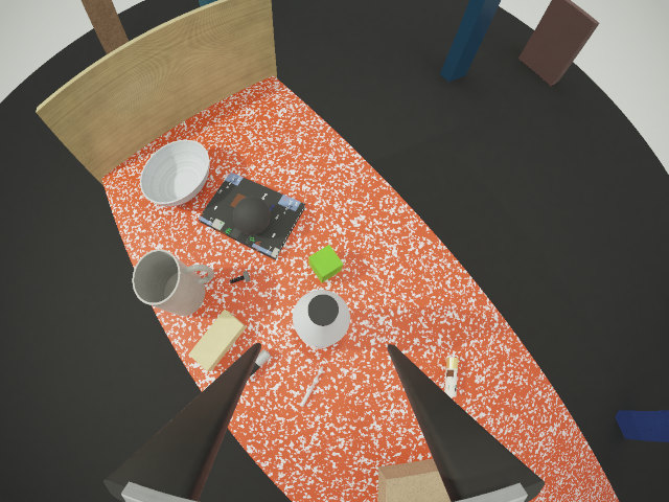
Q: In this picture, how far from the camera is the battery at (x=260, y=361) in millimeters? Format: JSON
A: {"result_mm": 445}
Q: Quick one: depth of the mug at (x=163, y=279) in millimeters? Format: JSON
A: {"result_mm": 474}
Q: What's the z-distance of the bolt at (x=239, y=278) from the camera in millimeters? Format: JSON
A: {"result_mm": 494}
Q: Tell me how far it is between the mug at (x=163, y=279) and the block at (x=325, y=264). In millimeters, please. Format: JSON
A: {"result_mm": 295}
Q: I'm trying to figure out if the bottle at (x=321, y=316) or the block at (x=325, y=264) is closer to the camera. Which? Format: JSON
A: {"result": "bottle"}
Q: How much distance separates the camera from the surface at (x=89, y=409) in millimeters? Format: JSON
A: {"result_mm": 956}
